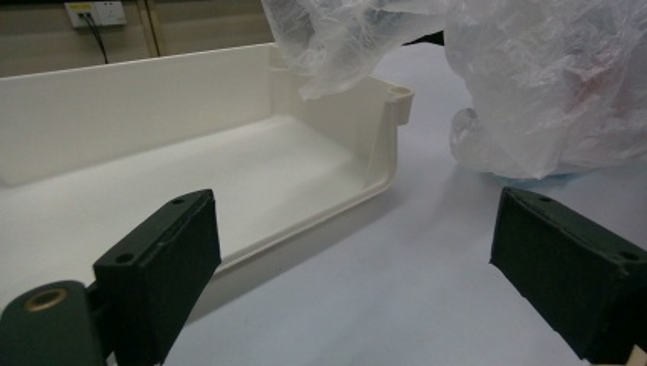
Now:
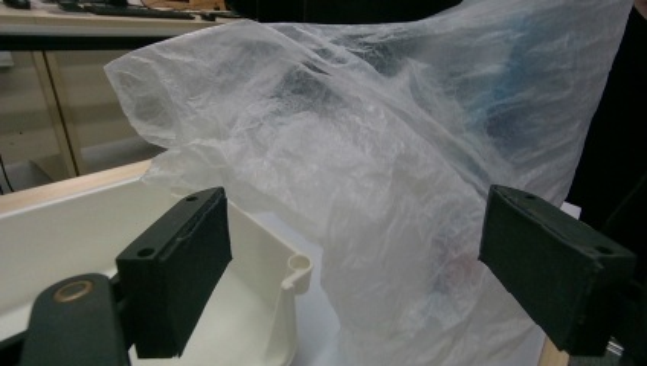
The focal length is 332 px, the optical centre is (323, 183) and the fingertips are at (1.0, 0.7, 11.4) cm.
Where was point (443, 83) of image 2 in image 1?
out of view
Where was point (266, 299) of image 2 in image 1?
[359, 152]
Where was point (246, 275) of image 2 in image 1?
[340, 133]
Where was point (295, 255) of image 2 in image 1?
[395, 87]
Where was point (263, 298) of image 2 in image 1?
[356, 152]
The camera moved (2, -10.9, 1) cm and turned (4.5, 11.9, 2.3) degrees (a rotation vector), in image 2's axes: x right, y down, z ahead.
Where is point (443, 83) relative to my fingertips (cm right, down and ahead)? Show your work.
Same point in image 1: out of view, so can't triangulate
Depth by eye ~ 15.5 cm
Right of the camera = (x - centre x) * depth / focal length = (443 - 323) * 15.5 / 332 = 5.6 cm
Down from the camera = (y - centre y) * depth / focal length = (83 - 183) * 15.5 / 332 = -4.7 cm
From the fingertips = (right, down, depth) - fingertips = (5.6, -4.7, 15.5) - (1.0, 0.7, 11.4) = (4.6, -5.4, 4.1) cm
Between the fingers? no
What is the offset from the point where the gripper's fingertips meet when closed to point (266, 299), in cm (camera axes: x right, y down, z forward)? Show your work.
Same point in image 1: (359, 152)
Lens distortion: small
Without the rotation = (359, 152) rotated by (-4.5, -11.9, -2.3) degrees = (289, 178)
Parallax in y = 178 - 299 = -121 px
Pixels from centre = 178 - 183 = -5 px
Depth = (focal length * move down - pixels from centre * move ahead) / parallax = (332 * (-10.9) - (-5) * 1) / (-121) = (-3618.8 - (-5)) / (-121) = -3613.8 / (-121) = 29.9 cm
Right of the camera = (x - centre x) * depth / focal length = (266 - 323) * 29.9 / 332 = -5.1 cm
Down from the camera = (y - centre y) * depth / focal length = (299 - 183) * 29.9 / 332 = 10.4 cm
From the fingertips = (right, down, depth) - fingertips = (-5.1, 10.4, 29.9) - (1.0, 0.7, 11.4) = (-6.1, 9.7, 18.5) cm
Between the fingers? no
